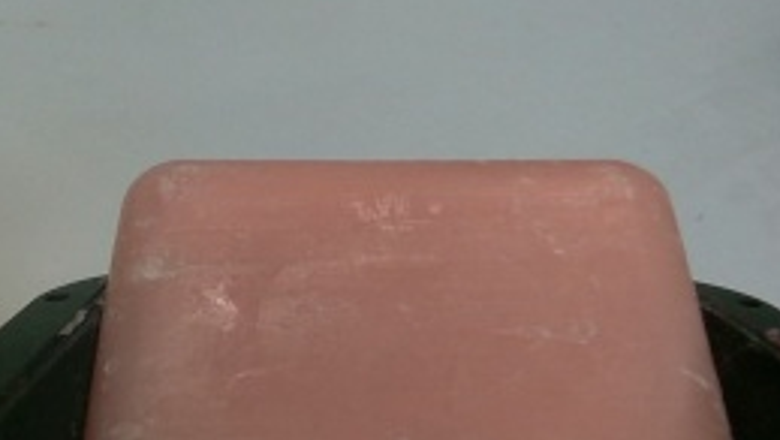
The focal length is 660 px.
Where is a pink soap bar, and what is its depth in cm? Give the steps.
Position in the image: (408, 387)
Edge pixels: (97, 364), (712, 364)
Apparent size = 712 - 97 = 615 px
Real size: about 6.5 cm
Distance = focal length * real size / apparent size = 660 * 6.5 / 615 = 7.0 cm
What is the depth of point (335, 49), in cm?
21.6
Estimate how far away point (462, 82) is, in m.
0.214
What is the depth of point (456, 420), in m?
0.064
